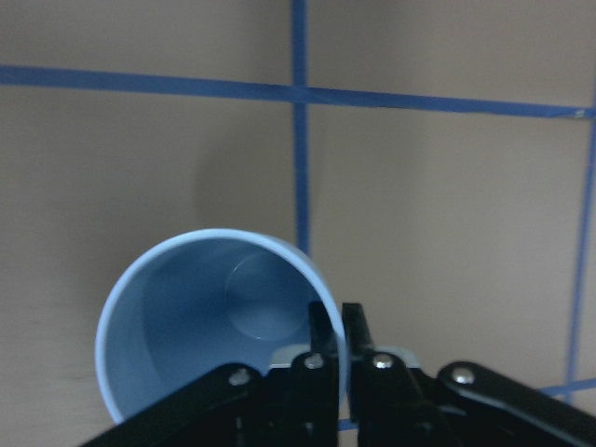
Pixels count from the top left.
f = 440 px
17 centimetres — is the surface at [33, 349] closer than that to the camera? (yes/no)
No
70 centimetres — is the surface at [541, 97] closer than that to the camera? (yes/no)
Yes
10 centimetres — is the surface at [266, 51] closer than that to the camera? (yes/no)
No
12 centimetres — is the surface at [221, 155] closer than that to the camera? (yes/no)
No
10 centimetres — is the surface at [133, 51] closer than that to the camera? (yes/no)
No
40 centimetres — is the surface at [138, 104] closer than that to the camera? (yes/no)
Yes
